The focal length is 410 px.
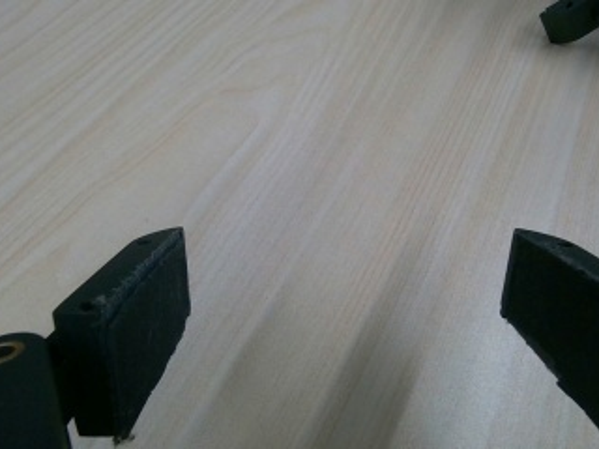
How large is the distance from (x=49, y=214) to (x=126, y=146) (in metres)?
0.038

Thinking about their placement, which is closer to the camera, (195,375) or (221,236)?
(195,375)

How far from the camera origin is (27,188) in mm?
157

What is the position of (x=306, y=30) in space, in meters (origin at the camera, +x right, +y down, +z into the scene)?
(0.004, -0.097, 0.203)

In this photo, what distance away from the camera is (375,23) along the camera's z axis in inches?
8.20

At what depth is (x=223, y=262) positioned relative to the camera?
145 millimetres

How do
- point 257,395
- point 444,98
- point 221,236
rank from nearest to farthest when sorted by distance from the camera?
point 257,395
point 221,236
point 444,98

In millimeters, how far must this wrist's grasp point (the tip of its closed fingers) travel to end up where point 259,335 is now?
44

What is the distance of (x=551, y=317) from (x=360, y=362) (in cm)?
6.4

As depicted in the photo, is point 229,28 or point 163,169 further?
point 229,28

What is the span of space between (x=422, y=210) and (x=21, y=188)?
154 millimetres

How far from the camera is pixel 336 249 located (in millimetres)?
148

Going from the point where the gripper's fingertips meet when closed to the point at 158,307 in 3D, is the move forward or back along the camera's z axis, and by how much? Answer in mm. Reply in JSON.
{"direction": "back", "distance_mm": 33}

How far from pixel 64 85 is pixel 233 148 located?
0.275 ft

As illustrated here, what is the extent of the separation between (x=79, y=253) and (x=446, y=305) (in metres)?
0.130

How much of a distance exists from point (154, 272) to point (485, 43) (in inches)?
7.95

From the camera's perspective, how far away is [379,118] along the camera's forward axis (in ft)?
0.583

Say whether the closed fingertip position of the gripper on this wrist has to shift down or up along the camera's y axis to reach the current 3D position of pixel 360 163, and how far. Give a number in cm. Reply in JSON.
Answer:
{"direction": "up", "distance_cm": 3.2}

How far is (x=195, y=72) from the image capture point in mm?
187

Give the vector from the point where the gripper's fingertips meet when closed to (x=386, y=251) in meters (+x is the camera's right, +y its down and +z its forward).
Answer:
(0.019, 0.002, 0.035)

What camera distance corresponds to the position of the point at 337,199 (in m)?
0.158

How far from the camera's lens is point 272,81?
0.186m

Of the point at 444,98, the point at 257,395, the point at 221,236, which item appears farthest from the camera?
the point at 444,98

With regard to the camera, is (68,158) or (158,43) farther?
(158,43)

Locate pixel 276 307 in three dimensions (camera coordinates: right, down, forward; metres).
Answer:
(-0.008, 0.028, 0.138)

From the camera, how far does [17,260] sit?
0.143 m

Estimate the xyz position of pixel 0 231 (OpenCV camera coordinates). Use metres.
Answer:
(-0.107, 0.002, 0.148)
